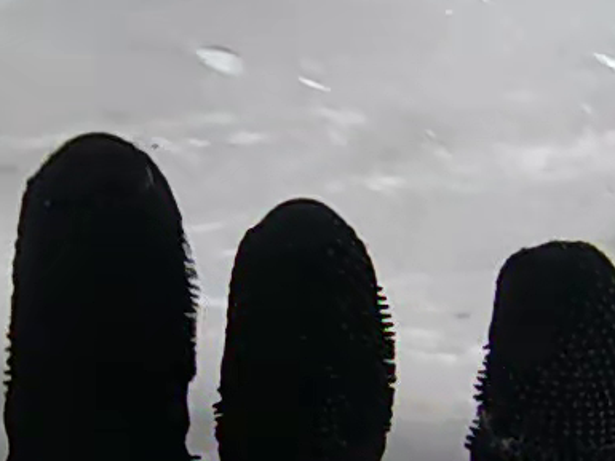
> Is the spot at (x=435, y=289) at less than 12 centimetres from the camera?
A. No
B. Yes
A. No
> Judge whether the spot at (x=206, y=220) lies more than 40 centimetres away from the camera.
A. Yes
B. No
B. No
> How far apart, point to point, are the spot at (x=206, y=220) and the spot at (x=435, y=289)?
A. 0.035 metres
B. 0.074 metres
B. 0.074 metres
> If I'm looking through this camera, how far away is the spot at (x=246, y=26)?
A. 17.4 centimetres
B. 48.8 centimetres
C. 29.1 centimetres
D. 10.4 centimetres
A. 17.4 centimetres
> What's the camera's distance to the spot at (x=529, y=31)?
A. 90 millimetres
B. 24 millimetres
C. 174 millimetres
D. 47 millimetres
C. 174 millimetres
